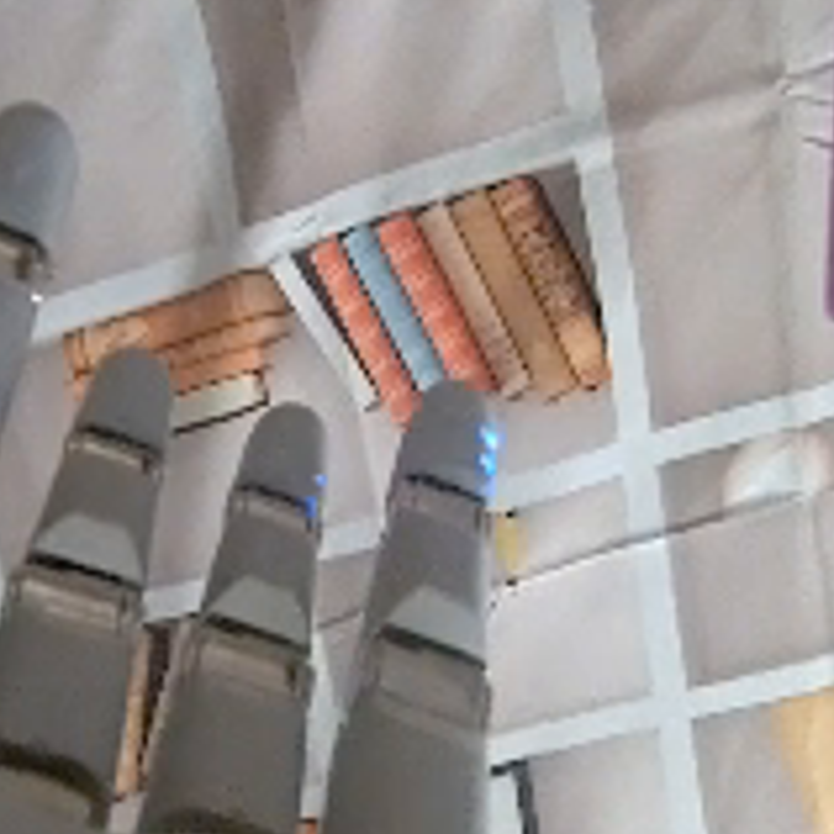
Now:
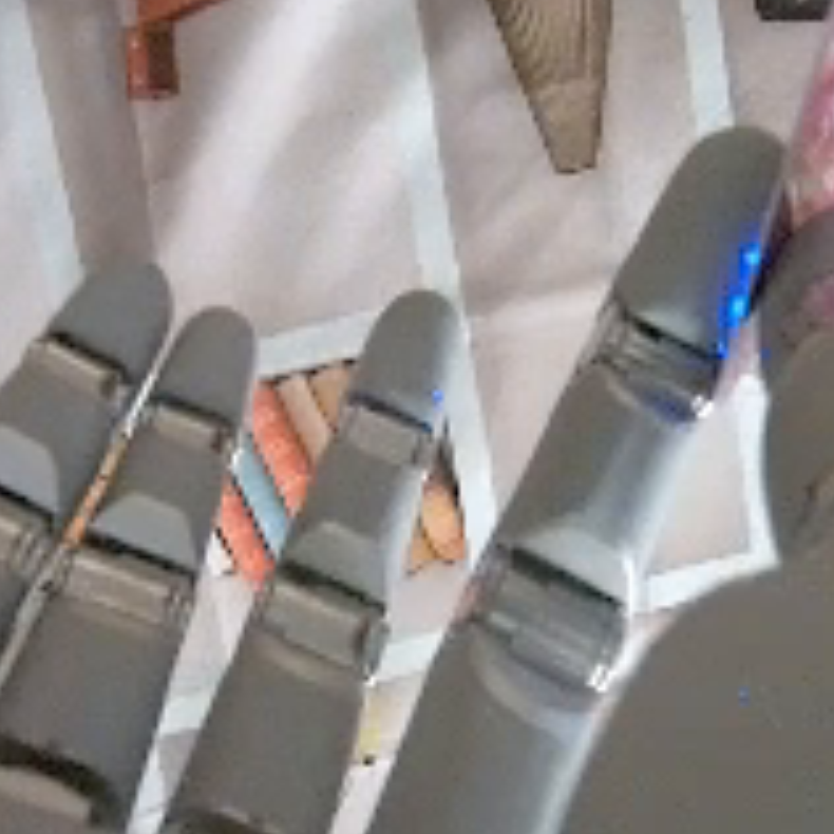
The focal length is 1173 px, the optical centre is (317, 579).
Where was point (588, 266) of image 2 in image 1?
[738, 72]
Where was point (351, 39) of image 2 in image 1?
out of view
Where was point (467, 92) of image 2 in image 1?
out of view
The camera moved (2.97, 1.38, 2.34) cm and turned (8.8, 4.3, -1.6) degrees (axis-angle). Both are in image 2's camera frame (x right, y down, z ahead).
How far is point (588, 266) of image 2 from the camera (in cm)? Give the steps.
In image 1: (738, 72)
Lens distortion: small, but non-square pixels can throw off triangulation
Depth by eye ≈ 59.4 cm
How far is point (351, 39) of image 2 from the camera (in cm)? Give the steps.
In image 1: out of view, so can't triangulate
Depth by eye ≈ 57.4 cm
